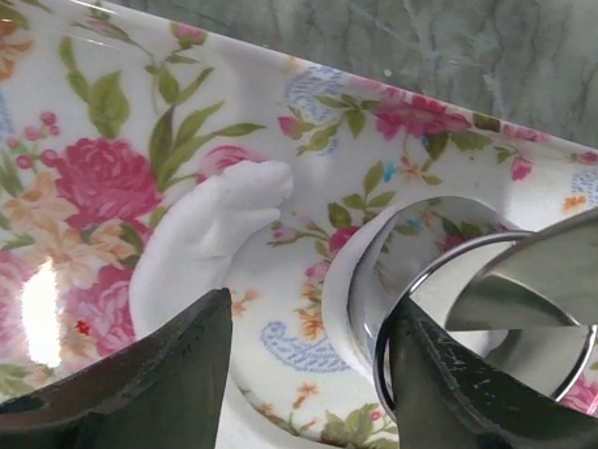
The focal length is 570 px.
Find the left/right offset of the floral tray located at [63, 106] relative to the tips of the gripper. Report lengths in cm. Format: JSON Positive means right.
Answer:
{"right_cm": -6.2}
Along the gripper's pointing direction, would the floral tray located at [63, 106] lie beyond a 2 centimeters advance? Format: JSON
Answer:
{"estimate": true}
